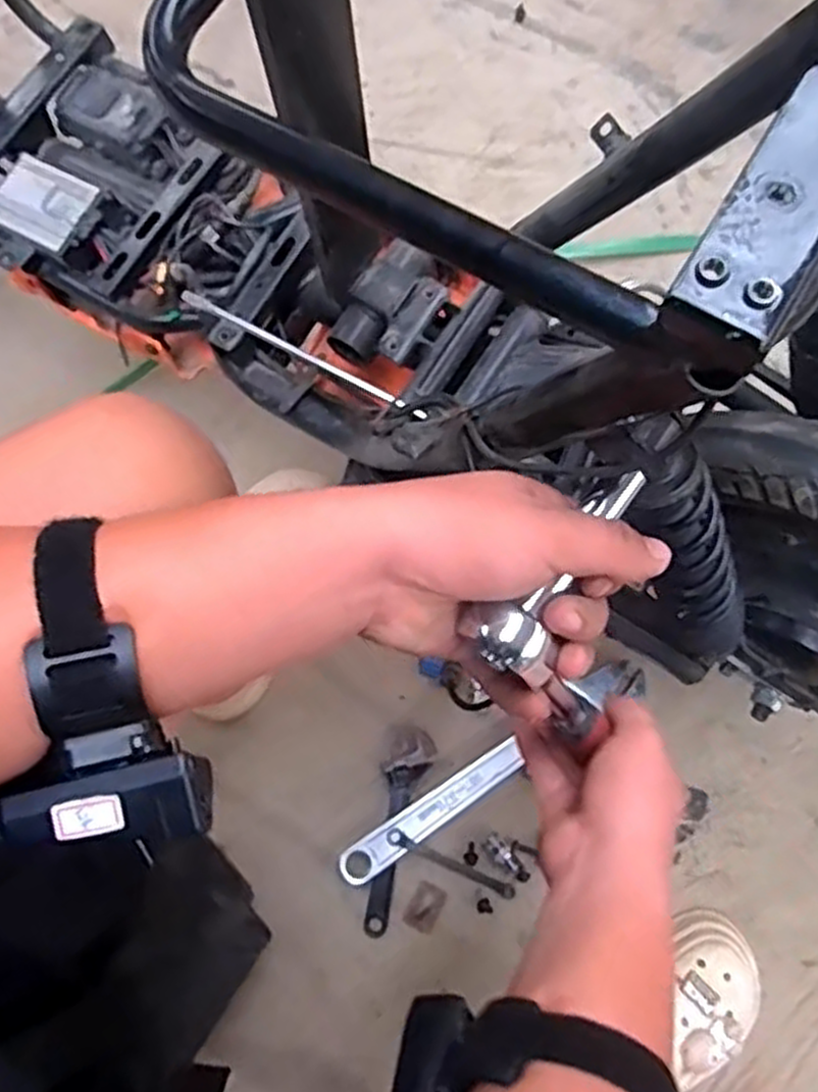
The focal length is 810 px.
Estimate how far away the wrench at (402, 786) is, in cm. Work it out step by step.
Edge pixels: (416, 725), (369, 936)
Actual span across the line of sight ≈ 21.9 cm
Apparent span = sqrt((416 - 369)^2 + (936 - 725)^2) = 216 px
Depth = focal length * actual span / apparent span = 810 * 21.9 / 216 = 82.1 cm
